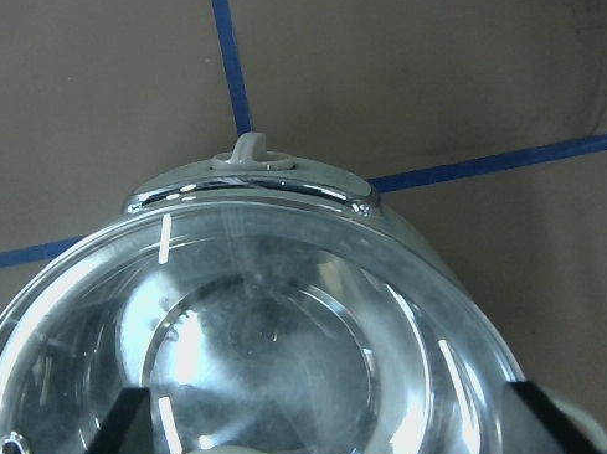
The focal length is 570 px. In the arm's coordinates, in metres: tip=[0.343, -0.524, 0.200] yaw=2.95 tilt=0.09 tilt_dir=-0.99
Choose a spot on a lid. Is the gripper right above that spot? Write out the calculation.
Lid: pixel (286, 333)
Spot straight below the gripper: (321, 290)
Gap right in the picture ≈ -0.020 m
Gap up in the picture ≈ -0.024 m
Picture right, in the arm's axes = (cos(yaw), sin(yaw)) = (cos(2.95), sin(2.95)) = (-0.982, 0.190)
Picture up, in the arm's axes = (-sin(yaw), cos(yaw)) = (-0.190, -0.982)
Move = gap right * picture right + gap up * picture up = -0.020 * (-0.982, 0.190) + (-0.024) * (-0.190, -0.982) = (0.024, 0.020) m
New position = tip + move = (0.343, -0.524) + (0.024, 0.020) = (0.367, -0.504) m
Distance to move = sqrt(0.024^2 + 0.020^2) = 0.031 m
Lined up (within 0.02 m)? 0.031 >= 0.02, so no
